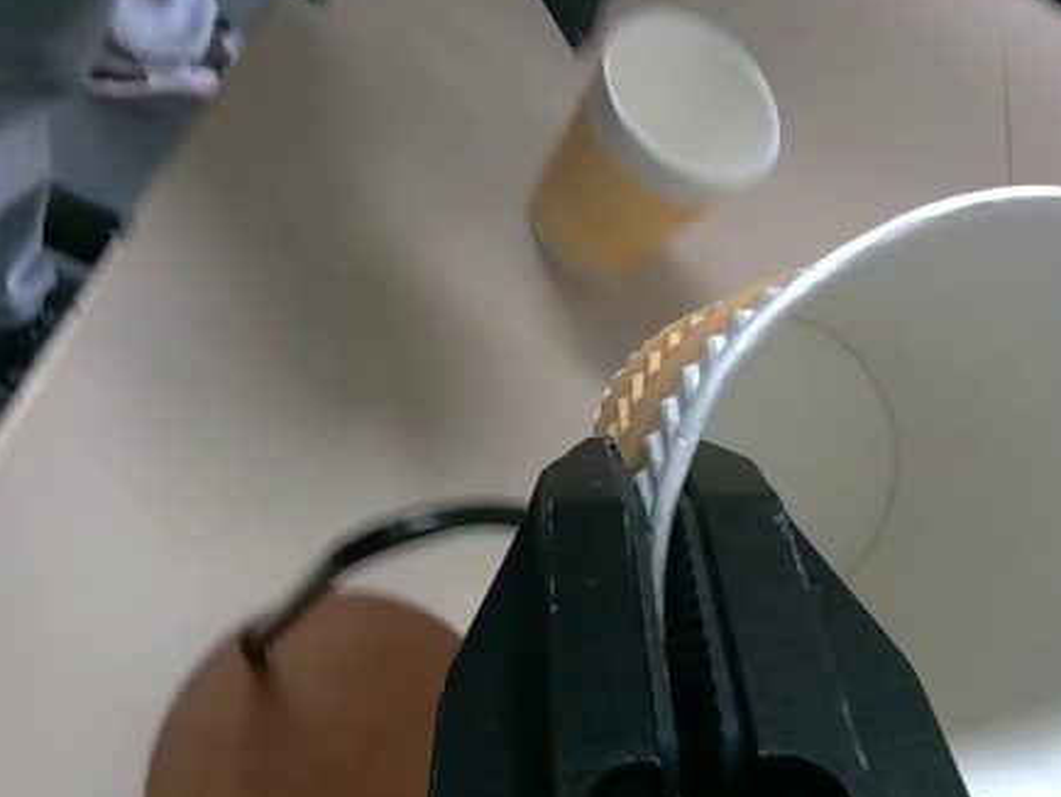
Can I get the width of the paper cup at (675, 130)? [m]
0.061 meters

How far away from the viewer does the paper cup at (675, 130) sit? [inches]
13.0 inches

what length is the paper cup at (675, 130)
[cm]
9.9 centimeters

